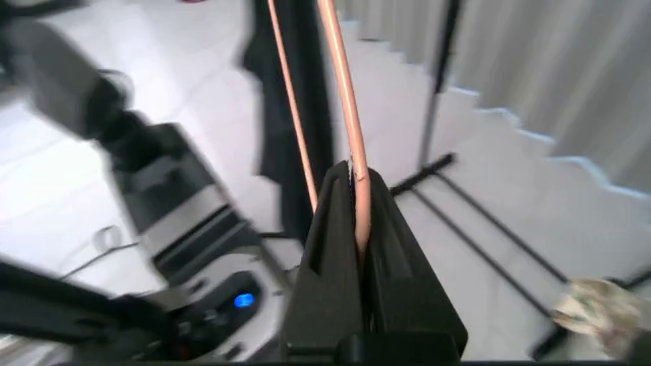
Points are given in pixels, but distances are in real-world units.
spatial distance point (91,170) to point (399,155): 1.51 m
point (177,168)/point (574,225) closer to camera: Point (177,168)
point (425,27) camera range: 1.74 m
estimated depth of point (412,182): 1.38 m
